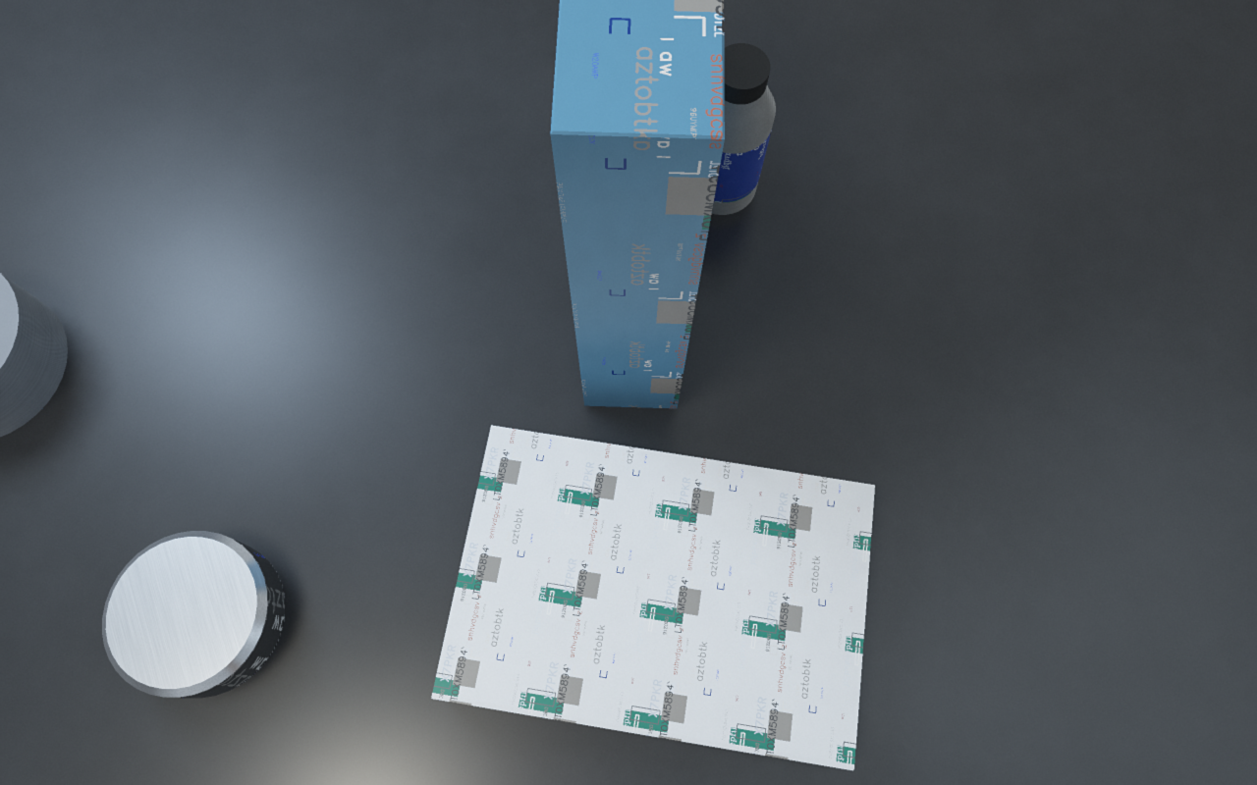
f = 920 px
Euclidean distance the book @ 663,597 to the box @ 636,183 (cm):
24
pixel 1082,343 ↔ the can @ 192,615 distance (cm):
53
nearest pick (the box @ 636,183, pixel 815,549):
box @ 636,183
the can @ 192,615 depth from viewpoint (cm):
47
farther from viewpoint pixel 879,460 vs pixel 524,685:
pixel 879,460
